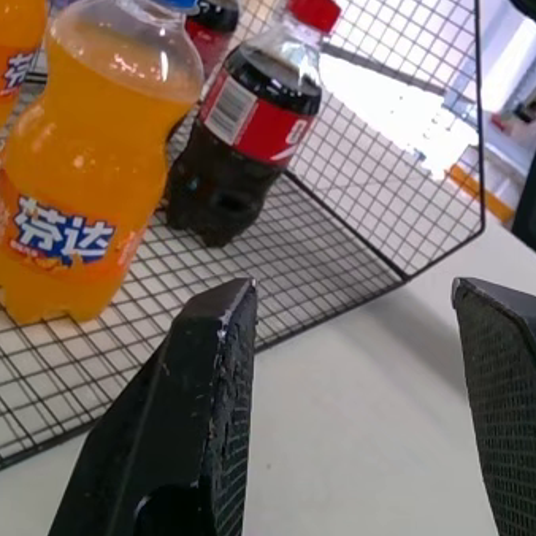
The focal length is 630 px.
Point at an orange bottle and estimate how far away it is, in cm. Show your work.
Position in the image: (83, 176)
Edge pixels: (30, 105), (167, 158)
Apparent size = √((167 − 30)² + (158 − 105)²) = 147 px
True size ≈ 5.3 cm
Distance from the camera = focal length × true size ÷ apparent size = 630 × 5.3 ÷ 147 = 22.7 cm
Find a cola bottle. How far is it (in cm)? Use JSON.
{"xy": [252, 129], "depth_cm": 33.2}
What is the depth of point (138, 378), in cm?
7.4
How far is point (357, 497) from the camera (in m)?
0.275
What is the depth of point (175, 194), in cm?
35.9
